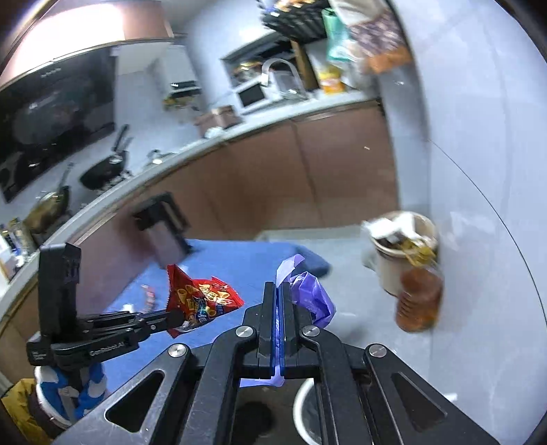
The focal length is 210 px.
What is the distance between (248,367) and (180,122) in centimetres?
187.7

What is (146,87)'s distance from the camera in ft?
4.00

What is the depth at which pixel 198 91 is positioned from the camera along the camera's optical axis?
59.54 inches

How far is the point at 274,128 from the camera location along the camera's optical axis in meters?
1.04

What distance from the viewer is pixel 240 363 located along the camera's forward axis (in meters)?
0.07

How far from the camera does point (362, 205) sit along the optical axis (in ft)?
3.49

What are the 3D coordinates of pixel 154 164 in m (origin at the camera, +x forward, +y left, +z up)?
(0.815, 0.523, 0.259)

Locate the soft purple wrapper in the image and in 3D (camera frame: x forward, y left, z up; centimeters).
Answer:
[312,292], at (12.9, -2.4, -4.4)

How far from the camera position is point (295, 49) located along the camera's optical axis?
3.616ft

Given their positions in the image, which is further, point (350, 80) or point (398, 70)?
point (350, 80)

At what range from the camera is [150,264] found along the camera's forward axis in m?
0.76

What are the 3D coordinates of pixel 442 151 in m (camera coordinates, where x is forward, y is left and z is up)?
(0.441, -0.474, 0.209)

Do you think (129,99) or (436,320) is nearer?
(436,320)

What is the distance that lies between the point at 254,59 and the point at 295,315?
1.81 m

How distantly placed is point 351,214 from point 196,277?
877 mm

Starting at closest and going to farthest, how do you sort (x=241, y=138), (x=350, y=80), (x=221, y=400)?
(x=221, y=400)
(x=350, y=80)
(x=241, y=138)

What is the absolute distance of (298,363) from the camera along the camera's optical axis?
0.07 m

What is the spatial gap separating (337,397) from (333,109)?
102.9 cm
